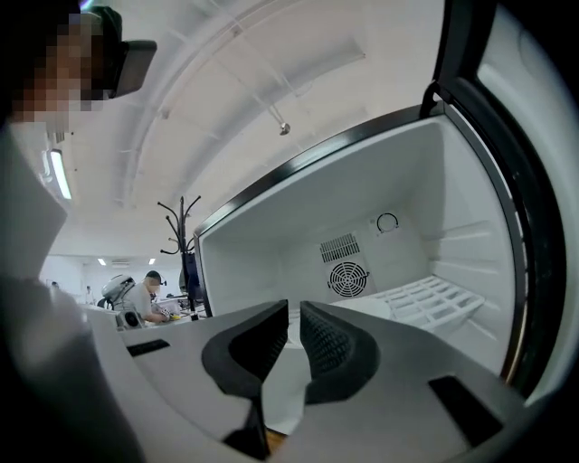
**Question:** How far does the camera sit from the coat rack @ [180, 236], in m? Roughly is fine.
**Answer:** Around 0.83m.

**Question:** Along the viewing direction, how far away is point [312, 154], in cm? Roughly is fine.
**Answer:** Around 16cm.

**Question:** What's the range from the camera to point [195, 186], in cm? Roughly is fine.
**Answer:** Around 339cm.

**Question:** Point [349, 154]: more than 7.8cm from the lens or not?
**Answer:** Yes.

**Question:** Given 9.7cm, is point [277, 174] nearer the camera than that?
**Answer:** No.

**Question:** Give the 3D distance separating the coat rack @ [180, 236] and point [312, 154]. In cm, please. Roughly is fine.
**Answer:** Around 107cm.

